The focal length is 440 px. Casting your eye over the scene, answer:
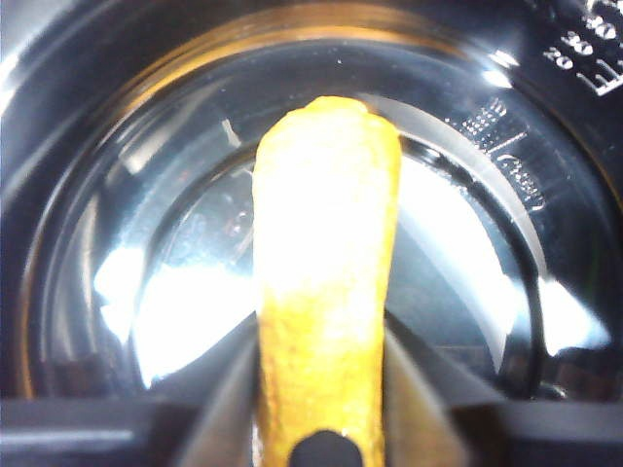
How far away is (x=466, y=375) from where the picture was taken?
0.092 meters

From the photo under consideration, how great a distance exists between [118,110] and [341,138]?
0.212 feet

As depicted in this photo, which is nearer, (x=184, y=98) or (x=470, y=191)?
(x=184, y=98)

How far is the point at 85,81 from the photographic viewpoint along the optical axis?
10.7cm

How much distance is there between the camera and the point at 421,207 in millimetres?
166

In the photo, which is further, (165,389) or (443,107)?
(443,107)

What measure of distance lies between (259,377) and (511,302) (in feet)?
0.356

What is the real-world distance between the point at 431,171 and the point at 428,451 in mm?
103

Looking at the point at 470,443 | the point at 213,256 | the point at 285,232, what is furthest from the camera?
the point at 213,256

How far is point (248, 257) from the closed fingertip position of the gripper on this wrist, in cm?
3.9

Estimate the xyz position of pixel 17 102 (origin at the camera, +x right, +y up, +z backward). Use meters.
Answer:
(-0.067, 0.029, -0.098)

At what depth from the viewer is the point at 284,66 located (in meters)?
0.135

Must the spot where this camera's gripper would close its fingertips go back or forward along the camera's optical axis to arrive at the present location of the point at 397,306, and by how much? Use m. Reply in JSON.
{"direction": "forward", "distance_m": 0.034}

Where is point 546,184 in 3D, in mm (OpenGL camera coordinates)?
(77, 16, -150)

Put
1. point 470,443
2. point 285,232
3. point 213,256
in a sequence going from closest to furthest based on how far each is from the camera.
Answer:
point 470,443 → point 285,232 → point 213,256

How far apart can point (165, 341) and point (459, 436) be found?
0.112 meters

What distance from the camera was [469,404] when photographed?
83 mm

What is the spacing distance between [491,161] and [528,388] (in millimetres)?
86

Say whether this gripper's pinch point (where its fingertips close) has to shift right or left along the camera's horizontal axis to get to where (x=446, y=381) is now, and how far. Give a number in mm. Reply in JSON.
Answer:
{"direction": "right", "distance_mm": 26}

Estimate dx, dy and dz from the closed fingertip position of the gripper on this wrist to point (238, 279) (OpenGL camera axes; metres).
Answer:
(-0.029, 0.009, -0.025)

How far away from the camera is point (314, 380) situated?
103 millimetres

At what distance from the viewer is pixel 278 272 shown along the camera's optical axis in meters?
0.102

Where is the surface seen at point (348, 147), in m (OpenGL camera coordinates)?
(0.007, 0.020, -0.102)

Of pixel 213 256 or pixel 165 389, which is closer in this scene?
pixel 165 389

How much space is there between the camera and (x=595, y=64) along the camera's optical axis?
0.359 ft

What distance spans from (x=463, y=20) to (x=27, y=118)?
110 mm

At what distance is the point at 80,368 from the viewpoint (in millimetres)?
143
